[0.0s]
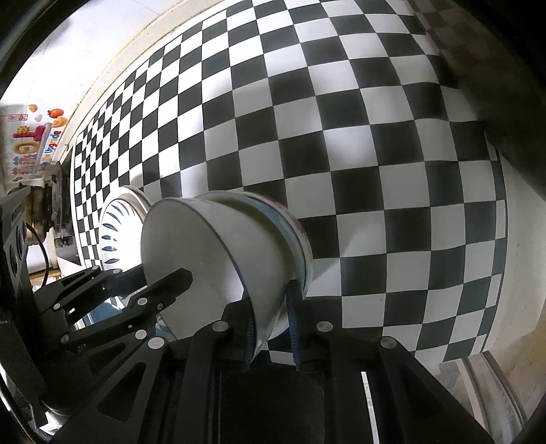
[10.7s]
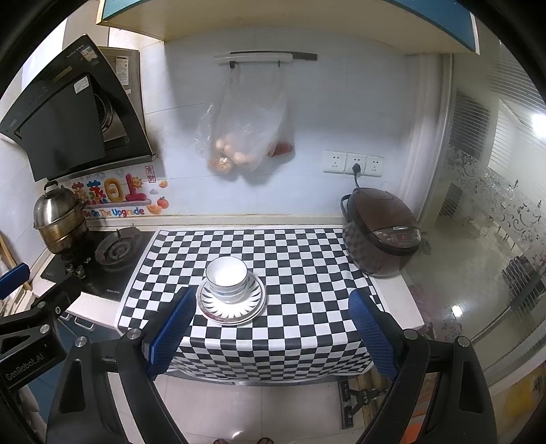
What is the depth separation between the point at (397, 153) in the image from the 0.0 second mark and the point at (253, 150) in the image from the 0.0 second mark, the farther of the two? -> ~47 mm
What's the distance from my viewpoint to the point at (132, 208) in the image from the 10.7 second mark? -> ~839 mm
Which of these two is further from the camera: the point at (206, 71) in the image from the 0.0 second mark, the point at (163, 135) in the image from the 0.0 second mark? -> the point at (163, 135) in the image from the 0.0 second mark
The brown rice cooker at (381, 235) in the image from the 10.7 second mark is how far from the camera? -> ~525 mm
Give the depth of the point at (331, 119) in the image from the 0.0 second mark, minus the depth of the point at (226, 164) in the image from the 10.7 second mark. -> -530 mm
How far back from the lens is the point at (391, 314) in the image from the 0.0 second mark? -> ~162 mm
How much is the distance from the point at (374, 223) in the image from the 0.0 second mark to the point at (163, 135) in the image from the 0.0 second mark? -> ~263 mm
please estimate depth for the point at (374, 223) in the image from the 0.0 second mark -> ~158 mm
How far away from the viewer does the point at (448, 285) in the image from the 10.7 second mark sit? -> ~600 mm
